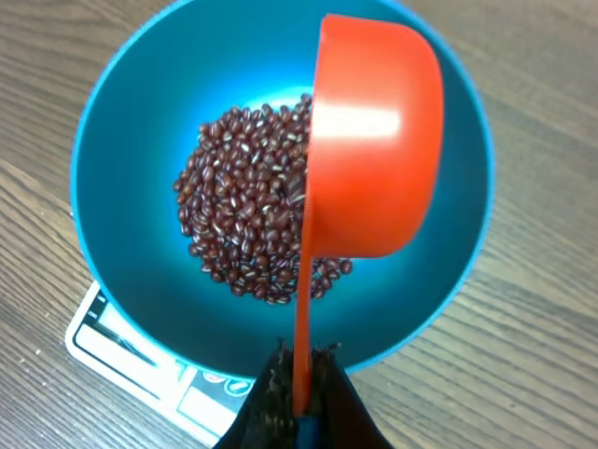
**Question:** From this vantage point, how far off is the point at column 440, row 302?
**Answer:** It's roughly 0.147 metres from the lens.

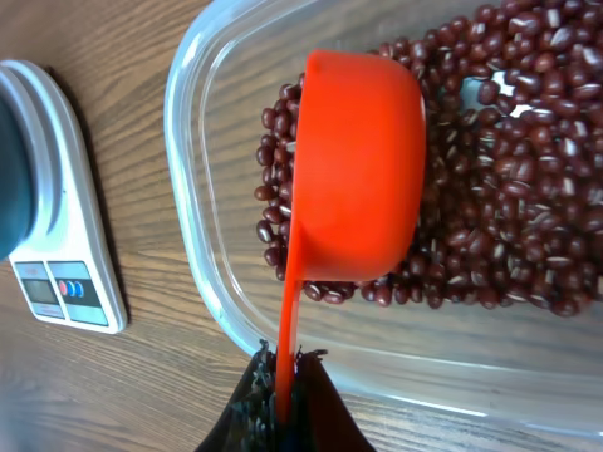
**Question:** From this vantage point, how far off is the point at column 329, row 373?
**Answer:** It's roughly 0.214 metres from the lens.

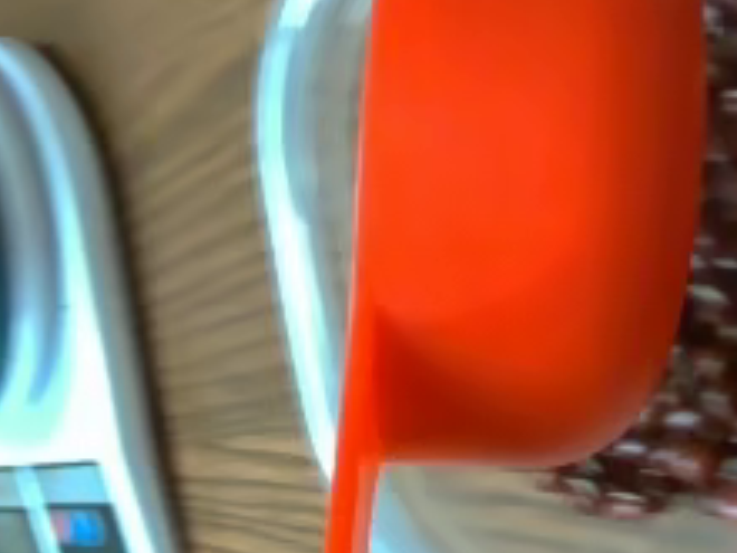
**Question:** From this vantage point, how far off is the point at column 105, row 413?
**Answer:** It's roughly 0.355 metres from the lens.

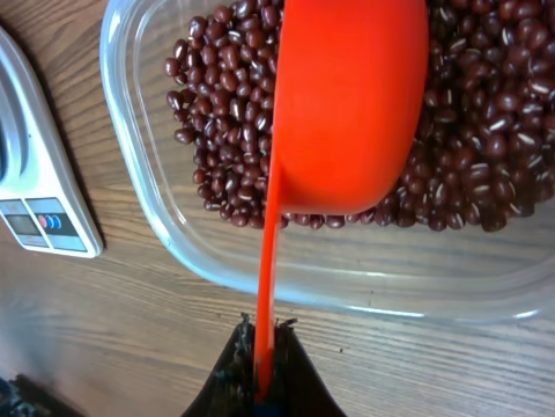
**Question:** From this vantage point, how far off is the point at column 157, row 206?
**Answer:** It's roughly 0.154 metres from the lens.

